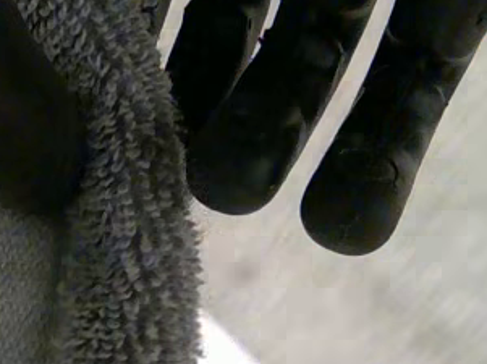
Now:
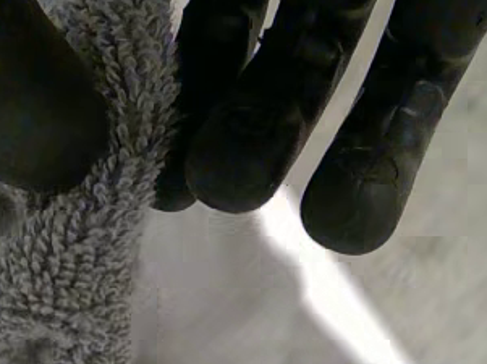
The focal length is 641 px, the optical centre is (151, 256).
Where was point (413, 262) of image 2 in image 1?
[238, 287]
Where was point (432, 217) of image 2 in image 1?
[243, 250]
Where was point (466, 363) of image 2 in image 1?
[292, 354]
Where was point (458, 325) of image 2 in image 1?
[280, 328]
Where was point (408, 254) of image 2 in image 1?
[233, 282]
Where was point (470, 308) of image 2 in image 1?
[284, 313]
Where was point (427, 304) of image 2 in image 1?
[255, 317]
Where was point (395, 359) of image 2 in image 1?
out of view
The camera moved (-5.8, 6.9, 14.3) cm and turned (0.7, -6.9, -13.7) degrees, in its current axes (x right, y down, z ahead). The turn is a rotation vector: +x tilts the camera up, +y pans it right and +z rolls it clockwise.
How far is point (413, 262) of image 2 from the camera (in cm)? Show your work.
Same point in image 1: (238, 287)
Lens distortion: small
Without the rotation = (238, 287) rotated by (-0.7, 6.9, 13.7) degrees = (307, 325)
Disparity in x = 307 - 413 = -106 px
Pixels from centre = 307 - 151 = 156 px
Depth = (focal length * move right - pixels from centre * move ahead) / disparity = (641 * (-5.8) - 156 * 14.3) / (-106) = (-3717.8 - 2230.8) / (-106) = -5948.6 / (-106) = 56.1 cm
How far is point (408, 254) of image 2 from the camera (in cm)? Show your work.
Same point in image 1: (233, 282)
Lens distortion: small
Without the rotation = (233, 282) rotated by (-0.7, 6.9, 13.7) degrees = (303, 319)
Disparity in x = 303 - 408 = -105 px
Pixels from centre = 303 - 151 = 152 px
Depth = (focal length * move right - pixels from centre * move ahead) / disparity = (641 * (-5.8) - 152 * 14.3) / (-105) = (-3717.8 - 2173.6) / (-105) = -5891.4 / (-105) = 56.1 cm
